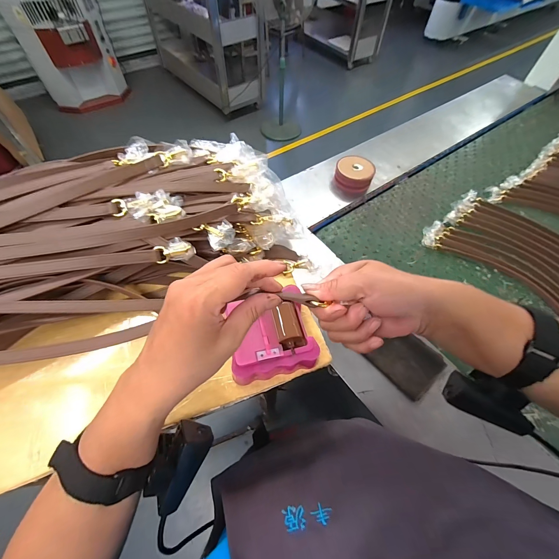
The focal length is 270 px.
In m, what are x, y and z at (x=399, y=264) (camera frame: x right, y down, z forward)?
(0.328, -0.040, 0.733)

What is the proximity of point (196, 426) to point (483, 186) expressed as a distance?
3.606 feet

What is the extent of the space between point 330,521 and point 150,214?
37.0 cm

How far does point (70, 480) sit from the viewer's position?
0.646 feet

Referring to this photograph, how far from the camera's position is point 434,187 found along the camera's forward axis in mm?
911

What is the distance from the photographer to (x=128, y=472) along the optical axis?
8.13 inches

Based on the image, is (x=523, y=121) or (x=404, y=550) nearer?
(x=404, y=550)

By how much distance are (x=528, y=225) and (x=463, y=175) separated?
0.263 m

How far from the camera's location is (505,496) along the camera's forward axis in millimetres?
206

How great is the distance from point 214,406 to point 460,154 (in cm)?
121.2

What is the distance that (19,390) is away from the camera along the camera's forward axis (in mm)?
323

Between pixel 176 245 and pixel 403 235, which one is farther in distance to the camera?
pixel 403 235

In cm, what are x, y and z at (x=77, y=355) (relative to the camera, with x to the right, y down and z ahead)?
(-26.7, 10.1, 35.2)

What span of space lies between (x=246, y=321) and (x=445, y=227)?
796mm

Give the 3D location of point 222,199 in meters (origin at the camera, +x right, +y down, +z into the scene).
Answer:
(-0.083, -0.117, 0.386)

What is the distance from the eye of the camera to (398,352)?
56.3 cm

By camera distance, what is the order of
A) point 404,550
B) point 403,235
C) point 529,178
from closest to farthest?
point 404,550 → point 403,235 → point 529,178

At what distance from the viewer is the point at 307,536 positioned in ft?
0.631

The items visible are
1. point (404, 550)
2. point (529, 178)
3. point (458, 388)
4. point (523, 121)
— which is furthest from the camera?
point (523, 121)

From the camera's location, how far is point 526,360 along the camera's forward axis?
22.9cm

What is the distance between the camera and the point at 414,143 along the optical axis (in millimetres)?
1009

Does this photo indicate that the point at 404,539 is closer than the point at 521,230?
Yes

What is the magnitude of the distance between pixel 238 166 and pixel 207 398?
32.7 centimetres
